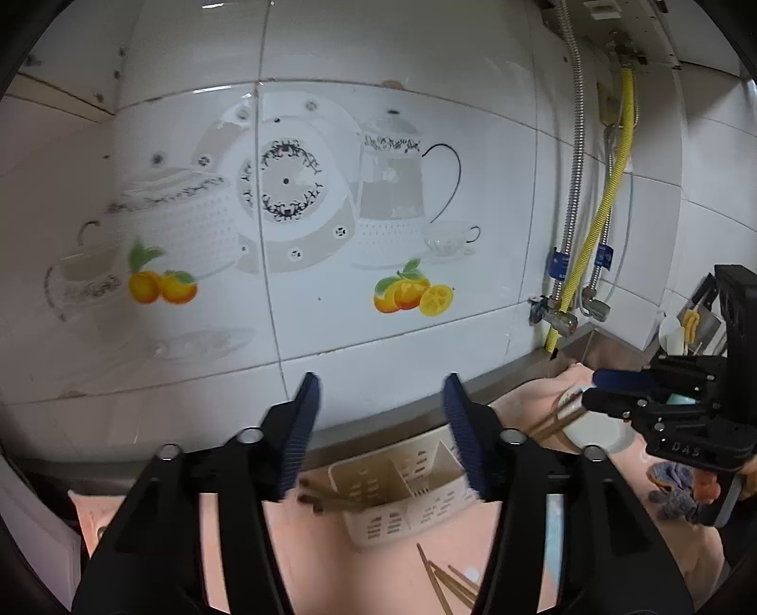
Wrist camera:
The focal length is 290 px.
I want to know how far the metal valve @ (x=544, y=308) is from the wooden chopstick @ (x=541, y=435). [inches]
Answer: 9.2
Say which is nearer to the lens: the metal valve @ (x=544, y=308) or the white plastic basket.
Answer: white plastic basket
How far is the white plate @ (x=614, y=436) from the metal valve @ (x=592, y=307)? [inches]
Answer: 9.9
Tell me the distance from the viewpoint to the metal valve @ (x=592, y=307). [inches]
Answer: 16.9
